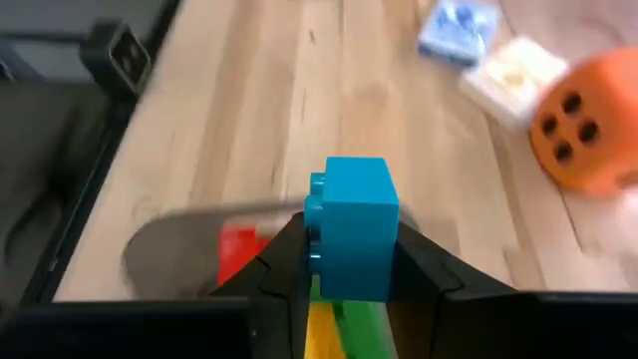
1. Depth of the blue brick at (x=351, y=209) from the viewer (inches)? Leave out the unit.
3.2
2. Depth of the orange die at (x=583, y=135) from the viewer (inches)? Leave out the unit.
8.8
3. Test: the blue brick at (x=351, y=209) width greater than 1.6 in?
Nope.
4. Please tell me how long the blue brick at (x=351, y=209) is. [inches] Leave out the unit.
1.7
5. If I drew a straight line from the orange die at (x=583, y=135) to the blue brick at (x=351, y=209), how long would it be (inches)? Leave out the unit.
9.1
